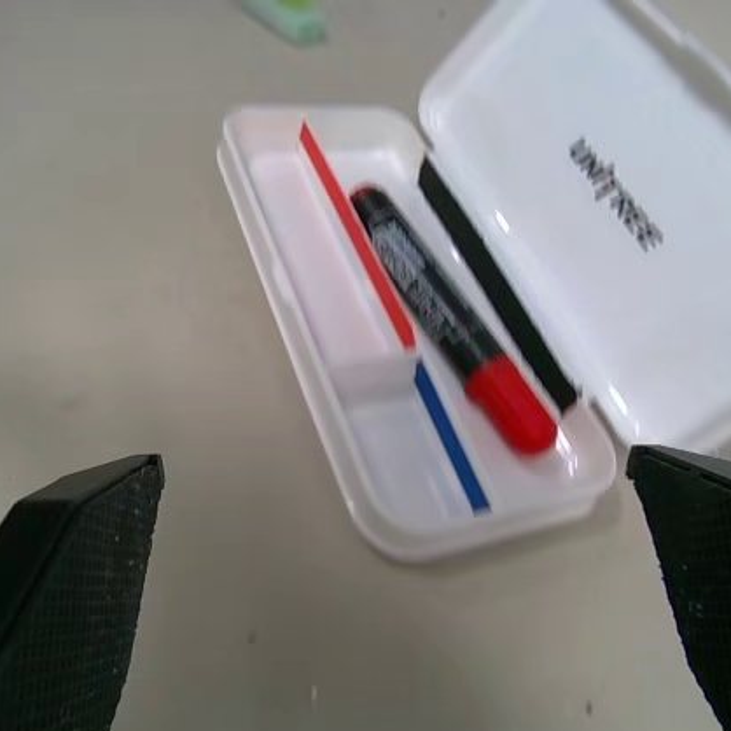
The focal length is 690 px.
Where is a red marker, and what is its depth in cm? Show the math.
Pixel: (452, 324)
Endpoints: (430, 336), (469, 307)
Apparent size = sqrt((469 - 430)**2 + (336 - 307)**2) = 49 px
Real size ~ 1.9 cm
Depth = focal length * real size / apparent size = 690 * 1.9 / 49 = 26.8 cm
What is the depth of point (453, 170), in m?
0.312
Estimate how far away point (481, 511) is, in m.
0.223
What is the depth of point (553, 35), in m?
0.282
